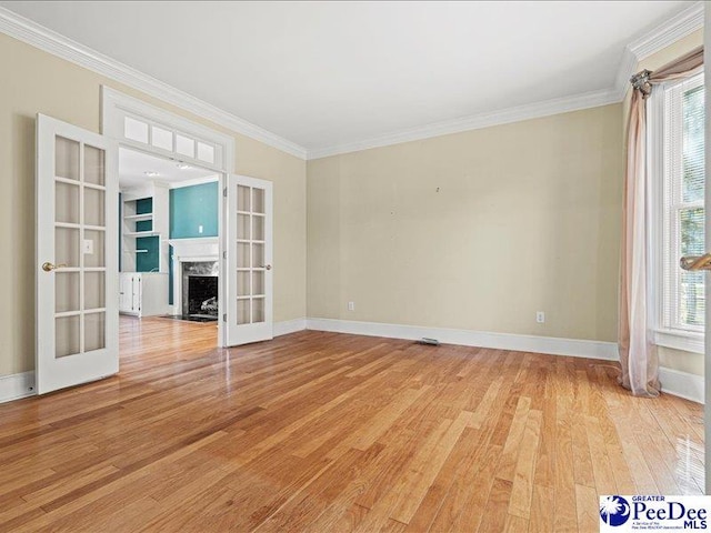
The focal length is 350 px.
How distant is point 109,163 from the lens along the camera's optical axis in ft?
10.1

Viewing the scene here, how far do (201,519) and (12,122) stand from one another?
9.99ft

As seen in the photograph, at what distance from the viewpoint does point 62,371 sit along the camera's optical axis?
2.72m

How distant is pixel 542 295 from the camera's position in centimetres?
389

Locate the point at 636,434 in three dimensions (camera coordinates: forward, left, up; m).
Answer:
(2.03, -1.61, -0.97)

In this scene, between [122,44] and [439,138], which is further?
[439,138]

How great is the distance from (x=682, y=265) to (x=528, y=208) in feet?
11.9

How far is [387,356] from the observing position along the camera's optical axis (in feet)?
12.4

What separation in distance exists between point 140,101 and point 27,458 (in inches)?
119

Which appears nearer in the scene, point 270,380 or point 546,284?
point 270,380

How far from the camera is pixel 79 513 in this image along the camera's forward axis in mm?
1362

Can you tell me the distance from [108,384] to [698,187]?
4.82 metres

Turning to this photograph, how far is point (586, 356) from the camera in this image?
3.67 meters

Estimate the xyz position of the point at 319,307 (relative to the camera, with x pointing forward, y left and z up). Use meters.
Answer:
(5.42, 0.55, -0.62)

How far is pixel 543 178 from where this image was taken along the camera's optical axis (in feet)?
12.8

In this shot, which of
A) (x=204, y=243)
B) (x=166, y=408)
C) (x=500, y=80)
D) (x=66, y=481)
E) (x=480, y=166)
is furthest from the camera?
(x=204, y=243)

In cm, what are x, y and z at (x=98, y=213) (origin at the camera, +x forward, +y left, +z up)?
(304, 222, 46)

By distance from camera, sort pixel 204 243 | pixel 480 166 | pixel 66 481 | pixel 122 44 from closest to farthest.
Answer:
1. pixel 66 481
2. pixel 122 44
3. pixel 480 166
4. pixel 204 243

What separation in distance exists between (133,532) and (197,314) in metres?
6.23

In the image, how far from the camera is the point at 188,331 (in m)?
5.39

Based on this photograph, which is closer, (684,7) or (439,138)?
(684,7)

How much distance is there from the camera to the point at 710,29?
680 millimetres

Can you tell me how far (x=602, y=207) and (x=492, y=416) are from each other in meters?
2.65
